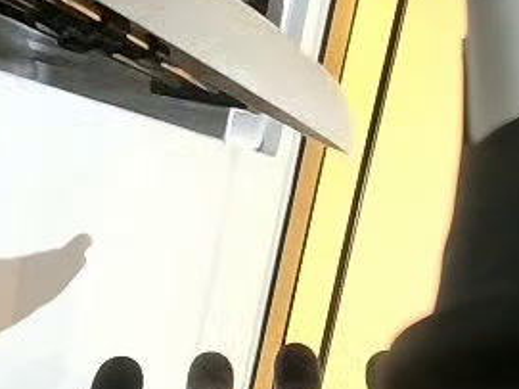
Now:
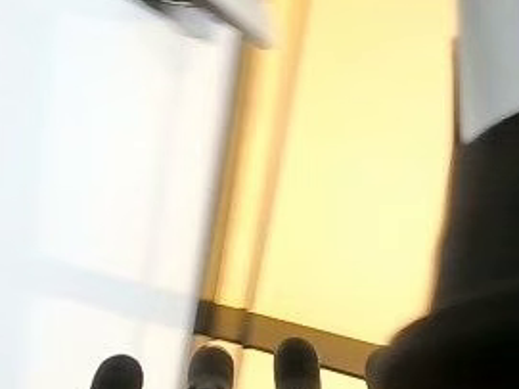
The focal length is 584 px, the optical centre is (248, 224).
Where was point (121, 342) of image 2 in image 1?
out of view
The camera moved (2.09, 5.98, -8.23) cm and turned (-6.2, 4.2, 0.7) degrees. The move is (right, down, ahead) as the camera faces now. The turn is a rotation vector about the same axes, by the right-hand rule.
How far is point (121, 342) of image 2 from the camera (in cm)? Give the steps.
Same point in image 1: out of view, so can't triangulate
Estimated depth ≈ 44.8 cm
